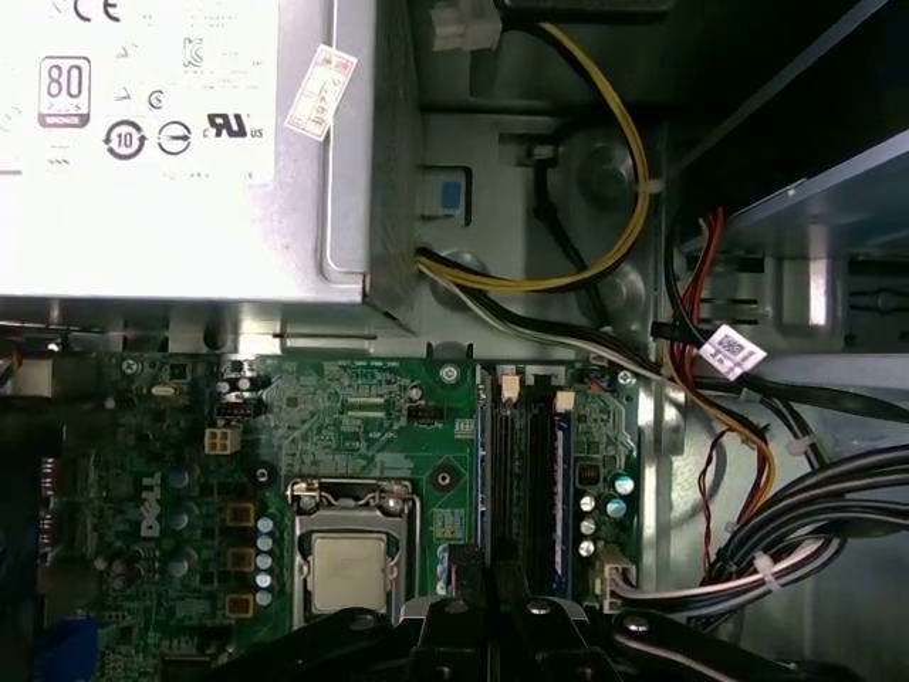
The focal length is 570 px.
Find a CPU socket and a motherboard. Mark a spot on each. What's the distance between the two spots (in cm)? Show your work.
CPU socket: at (358, 526), depth ≈ 22.6 cm
Motherboard: at (237, 498), depth ≈ 23.0 cm
Difference in the image plane ≈ 5.1 cm
Depth difference = 23.0 − 22.6 = 0.4 cm
Distance = √(difference in the image plane² + depth difference²) = √(5.1² + 0.4²) = 5.1 cm
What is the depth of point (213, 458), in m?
0.23
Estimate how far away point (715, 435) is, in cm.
24.3
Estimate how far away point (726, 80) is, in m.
0.20
